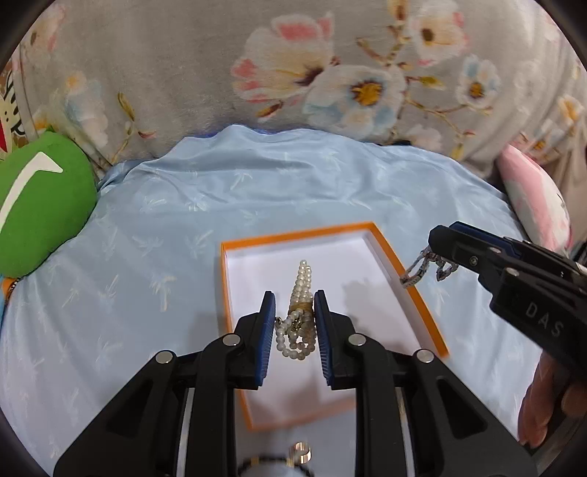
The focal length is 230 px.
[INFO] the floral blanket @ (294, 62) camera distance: 0.30 m
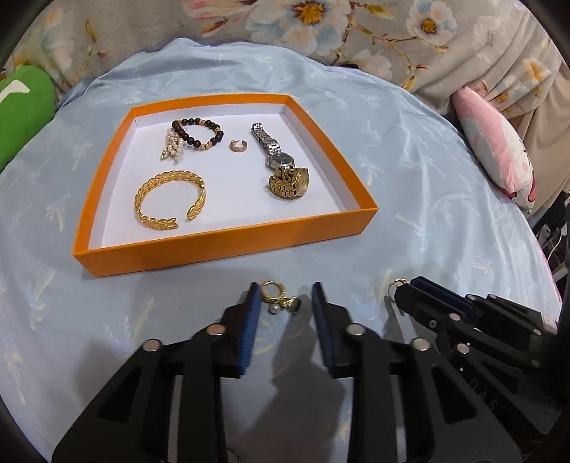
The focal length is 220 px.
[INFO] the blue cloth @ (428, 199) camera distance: 0.22 m
